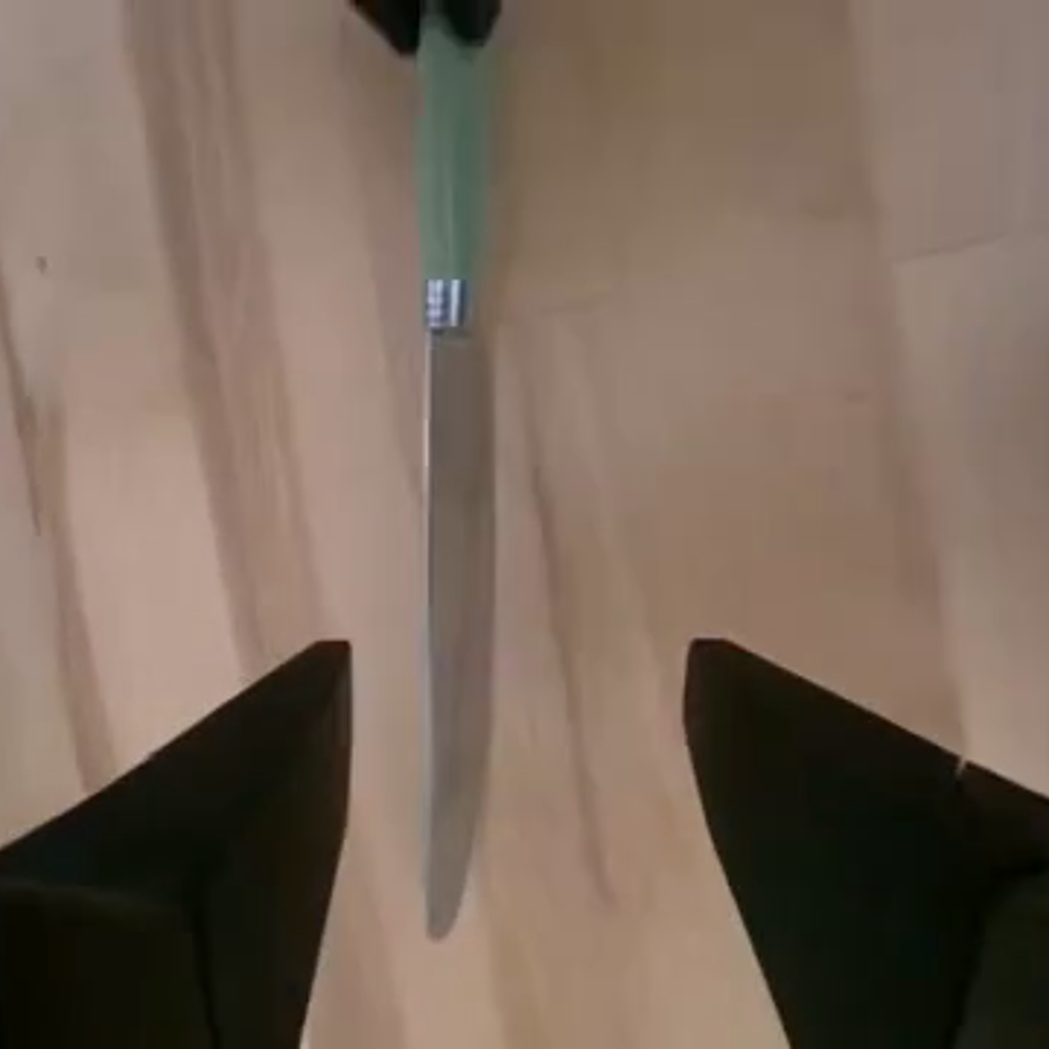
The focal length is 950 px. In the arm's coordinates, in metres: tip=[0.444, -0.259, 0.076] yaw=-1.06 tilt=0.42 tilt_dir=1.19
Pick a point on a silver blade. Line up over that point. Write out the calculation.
Silver blade: pixel (453, 587)
Spot straight below the gripper: (591, 622)
Error right in the picture ≈ -0.027 m
Error up in the picture ≈ 0.006 m
Picture right, in the arm's axes = (cos(yaw), sin(yaw)) = (cos(-1.06), sin(-1.06)) = (0.489, -0.872)
Picture up, in the arm's axes = (-sin(yaw), cos(yaw)) = (0.872, 0.489)
Move = error right × picture right + error up × picture up = -0.027 × (0.489, -0.872) + 0.006 × (0.872, 0.489) = (-0.008, 0.026) m
New position = tip + move = (0.444, -0.259) + (-0.008, 0.026) = (0.436, -0.233) m
Length of the move = √((-0.008)² + 0.026²) = 0.027 m
Lined up already (within 0.02 m)? 0.027 ≥ 0.02, so no
